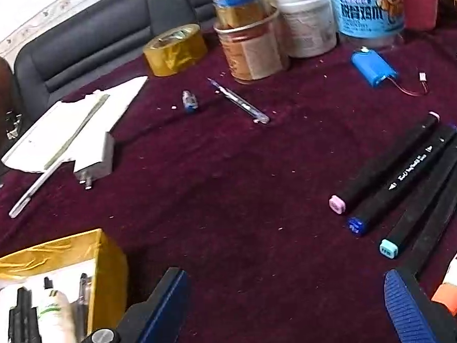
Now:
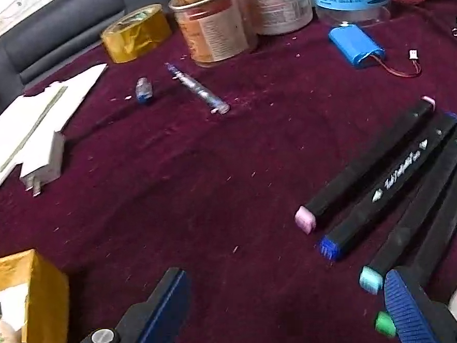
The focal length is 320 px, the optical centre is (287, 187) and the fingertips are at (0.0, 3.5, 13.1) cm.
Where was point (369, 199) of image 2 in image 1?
[386, 189]
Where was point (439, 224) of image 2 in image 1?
[440, 208]
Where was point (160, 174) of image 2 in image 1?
[210, 172]
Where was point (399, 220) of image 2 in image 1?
[409, 205]
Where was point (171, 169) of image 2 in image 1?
[219, 168]
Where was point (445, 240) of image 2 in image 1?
[445, 221]
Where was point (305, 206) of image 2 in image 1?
[336, 195]
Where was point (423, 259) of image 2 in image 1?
[427, 234]
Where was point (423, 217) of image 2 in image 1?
[428, 202]
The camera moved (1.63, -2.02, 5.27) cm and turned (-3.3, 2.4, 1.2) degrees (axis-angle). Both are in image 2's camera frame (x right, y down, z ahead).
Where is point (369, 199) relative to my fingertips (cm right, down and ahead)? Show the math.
Same point in image 1: (386, 189)
Lens distortion: small
Corrected for the turn = (386, 189) rotated by (3.3, -2.4, -1.2) degrees = (371, 169)
Parallax in y = 169 - 199 = -30 px
Pixels from centre = 169 - 187 = -18 px
Depth = (focal length * move down - pixels from centre * move ahead) / parallax = (320 * (-2.02) - (-18) * 5.27) / (-30) = (-646.4 - (-94.86)) / (-30) = -551.54 / (-30) = 18.4 cm
Right of the camera ≈ 4.9 cm
Down from the camera ≈ 0.7 cm
From the fingertips = (right, down, depth) - fingertips = (4.9, 0.7, 18.4) - (0.0, 3.5, 13.1) = (4.9, -2.8, 5.3) cm
Between the fingers? no
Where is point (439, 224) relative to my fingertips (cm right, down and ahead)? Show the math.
Same point in image 1: (440, 208)
Lens distortion: large, but it mostly cancels out here
Corrected for the turn = (440, 208) rotated by (3.3, -2.4, -1.2) degrees = (424, 186)
Parallax in y = 186 - 224 = -38 px
Pixels from centre = 186 - 187 = -1 px
Depth = (focal length * move down - pixels from centre * move ahead) / parallax = (320 * (-2.02) - (-1) * 5.27) / (-38) = (-646.4 - (-5.27)) / (-38) = -641.13 / (-38) = 16.9 cm
Right of the camera ≈ 8.8 cm
Down from the camera ≈ 2.1 cm
From the fingertips = (right, down, depth) - fingertips = (8.8, 2.1, 16.9) - (0.0, 3.5, 13.1) = (8.8, -1.4, 3.8) cm
Between the fingers? no
